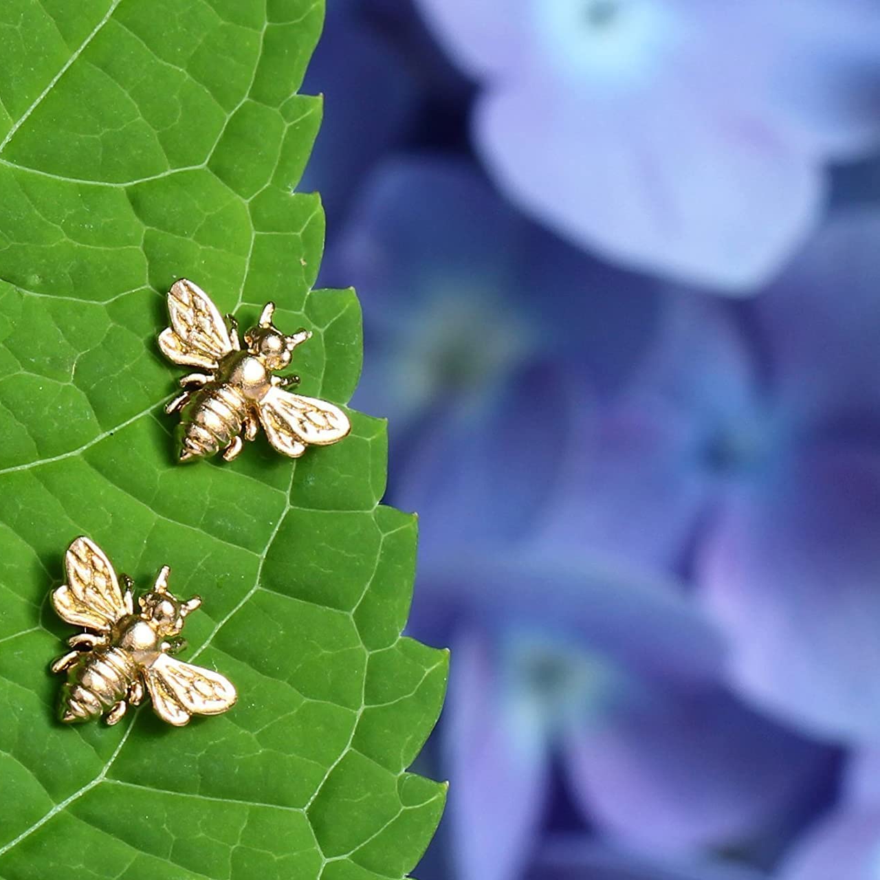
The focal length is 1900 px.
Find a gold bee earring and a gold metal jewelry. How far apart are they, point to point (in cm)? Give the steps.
Gold bee earring: at (238, 383), depth ≈ 9.9 cm
Gold metal jewelry: at (128, 647), depth ≈ 9.8 cm
Gap in the image plane ≈ 1.5 cm
Depth gap = 9.9 - 9.8 = 0.1 cm
Total distance = sqrt(gap in the image plane^2 + depth gap^2) = sqrt(1.5^2 + 0.1^2) = 1.5 cm
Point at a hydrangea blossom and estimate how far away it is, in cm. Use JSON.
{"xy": [590, 718], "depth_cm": 17.5}
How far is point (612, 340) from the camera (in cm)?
16.1
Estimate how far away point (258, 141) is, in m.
0.09
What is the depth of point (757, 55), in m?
0.16
